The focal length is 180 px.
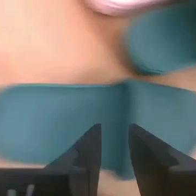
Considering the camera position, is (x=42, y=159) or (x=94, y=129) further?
(x=42, y=159)

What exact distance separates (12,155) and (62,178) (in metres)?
0.188

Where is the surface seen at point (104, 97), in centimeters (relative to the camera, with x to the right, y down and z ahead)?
(0.9, 0.0, 22.1)

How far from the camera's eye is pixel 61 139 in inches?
8.20

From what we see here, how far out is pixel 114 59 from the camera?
0.759 feet

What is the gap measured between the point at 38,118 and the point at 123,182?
13.4cm

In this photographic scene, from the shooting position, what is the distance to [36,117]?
0.203 metres

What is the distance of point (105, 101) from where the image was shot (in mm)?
220

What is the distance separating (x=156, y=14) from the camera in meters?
0.220

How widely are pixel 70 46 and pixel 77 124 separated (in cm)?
9.5

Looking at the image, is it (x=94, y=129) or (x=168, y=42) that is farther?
(x=168, y=42)

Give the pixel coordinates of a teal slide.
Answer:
(90, 122)

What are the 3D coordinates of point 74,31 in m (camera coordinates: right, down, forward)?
(-0.029, -0.083, 0.220)

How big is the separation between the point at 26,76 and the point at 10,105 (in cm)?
3.7

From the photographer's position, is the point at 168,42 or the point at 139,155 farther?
the point at 168,42

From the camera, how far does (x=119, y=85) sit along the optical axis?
221mm

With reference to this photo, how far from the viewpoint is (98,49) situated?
8.91 inches

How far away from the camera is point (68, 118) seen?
212 millimetres
